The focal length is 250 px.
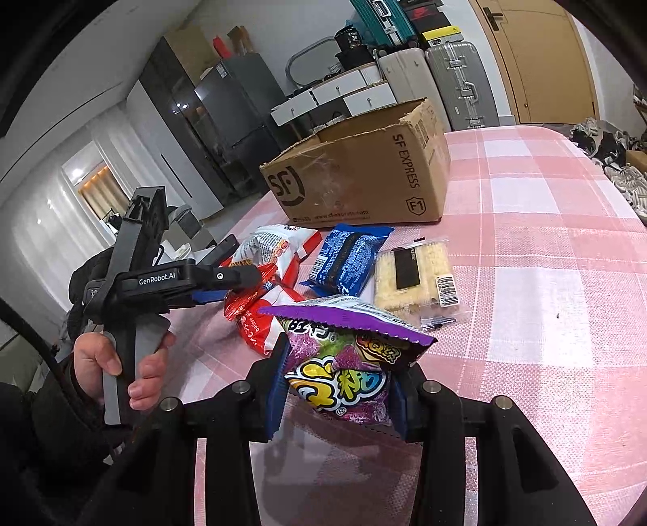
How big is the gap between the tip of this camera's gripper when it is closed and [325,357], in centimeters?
3.6

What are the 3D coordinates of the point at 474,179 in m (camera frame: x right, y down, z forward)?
(0.168, -0.122, 0.249)

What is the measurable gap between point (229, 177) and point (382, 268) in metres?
2.925

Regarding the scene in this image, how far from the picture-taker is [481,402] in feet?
0.229

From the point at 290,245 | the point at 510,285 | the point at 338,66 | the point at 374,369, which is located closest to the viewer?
the point at 374,369

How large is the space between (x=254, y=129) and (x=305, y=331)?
229.4cm

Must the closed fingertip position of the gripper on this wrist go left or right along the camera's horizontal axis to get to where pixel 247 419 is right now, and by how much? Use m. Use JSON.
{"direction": "left", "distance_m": 0.029}

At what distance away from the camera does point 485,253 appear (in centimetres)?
17.4

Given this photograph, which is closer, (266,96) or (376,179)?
(376,179)

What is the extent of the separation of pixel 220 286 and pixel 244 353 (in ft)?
0.231

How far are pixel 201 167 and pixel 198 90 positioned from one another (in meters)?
1.078

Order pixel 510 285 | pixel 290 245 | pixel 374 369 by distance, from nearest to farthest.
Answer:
pixel 374 369 < pixel 510 285 < pixel 290 245

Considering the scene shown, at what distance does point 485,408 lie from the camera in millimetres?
67

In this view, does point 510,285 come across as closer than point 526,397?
No

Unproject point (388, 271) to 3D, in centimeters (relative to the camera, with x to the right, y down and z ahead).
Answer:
(4.1, -0.7, 18.7)

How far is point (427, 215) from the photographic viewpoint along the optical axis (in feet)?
0.727

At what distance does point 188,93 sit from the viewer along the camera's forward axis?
169.6 cm

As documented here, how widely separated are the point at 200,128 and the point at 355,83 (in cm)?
179.7

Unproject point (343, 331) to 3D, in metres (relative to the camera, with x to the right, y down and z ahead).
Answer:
(0.003, 0.020, 0.097)

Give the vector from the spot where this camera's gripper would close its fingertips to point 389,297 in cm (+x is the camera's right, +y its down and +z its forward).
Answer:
(3.6, -2.5, 4.1)

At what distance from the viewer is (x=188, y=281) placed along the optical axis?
15.4 centimetres

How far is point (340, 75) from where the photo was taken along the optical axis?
1.289 meters

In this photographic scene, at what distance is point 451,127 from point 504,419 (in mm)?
1802

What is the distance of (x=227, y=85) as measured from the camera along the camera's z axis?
1.491 meters

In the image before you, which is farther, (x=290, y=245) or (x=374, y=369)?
(x=290, y=245)

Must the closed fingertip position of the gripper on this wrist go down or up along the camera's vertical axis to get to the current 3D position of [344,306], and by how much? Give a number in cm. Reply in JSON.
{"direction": "up", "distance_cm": 2.6}

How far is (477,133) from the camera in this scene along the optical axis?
0.348m
